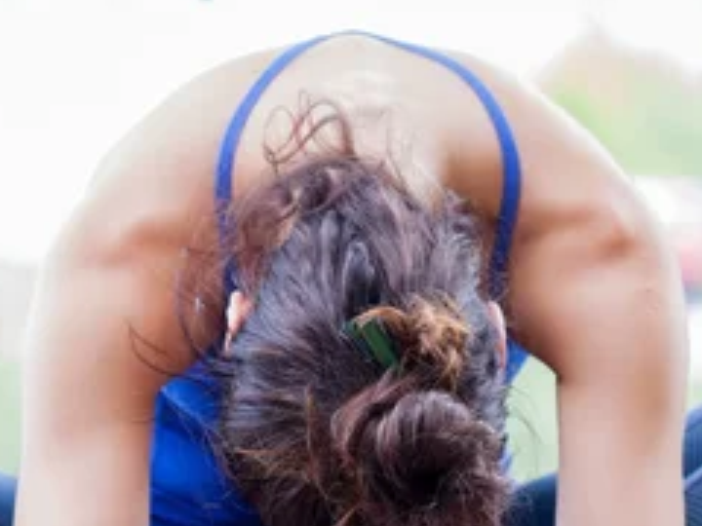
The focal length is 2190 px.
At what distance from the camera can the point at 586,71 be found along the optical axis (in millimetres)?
51352

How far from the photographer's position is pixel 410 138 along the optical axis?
2498 millimetres

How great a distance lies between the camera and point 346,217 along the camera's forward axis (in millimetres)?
2298

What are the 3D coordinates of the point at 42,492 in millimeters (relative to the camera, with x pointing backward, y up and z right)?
(-2408, -254, -341)

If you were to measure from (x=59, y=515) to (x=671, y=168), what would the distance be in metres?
52.5

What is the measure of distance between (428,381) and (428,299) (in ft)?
0.28

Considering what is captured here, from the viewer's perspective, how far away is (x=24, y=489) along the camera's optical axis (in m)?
2.44

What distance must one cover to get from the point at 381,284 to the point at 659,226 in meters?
0.52

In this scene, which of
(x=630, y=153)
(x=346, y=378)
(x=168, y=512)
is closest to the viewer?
(x=346, y=378)

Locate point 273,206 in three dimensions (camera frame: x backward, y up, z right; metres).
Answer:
(-2.34, 0.06, -0.08)

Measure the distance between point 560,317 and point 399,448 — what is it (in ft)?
1.41

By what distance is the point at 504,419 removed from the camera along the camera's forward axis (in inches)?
92.0

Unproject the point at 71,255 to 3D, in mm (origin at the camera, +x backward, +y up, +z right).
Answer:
(-2481, 8, -317)

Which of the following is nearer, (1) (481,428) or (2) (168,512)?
(1) (481,428)

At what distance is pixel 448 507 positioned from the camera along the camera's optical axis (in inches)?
88.3

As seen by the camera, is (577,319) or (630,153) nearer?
(577,319)

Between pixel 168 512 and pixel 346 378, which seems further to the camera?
pixel 168 512

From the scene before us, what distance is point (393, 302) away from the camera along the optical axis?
2.23 meters

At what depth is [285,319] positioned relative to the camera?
7.38 feet

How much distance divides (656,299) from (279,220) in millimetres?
483

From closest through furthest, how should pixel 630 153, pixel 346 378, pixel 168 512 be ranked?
pixel 346 378, pixel 168 512, pixel 630 153

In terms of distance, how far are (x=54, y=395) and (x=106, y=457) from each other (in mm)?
90

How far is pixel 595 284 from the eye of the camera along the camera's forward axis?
2.54 m
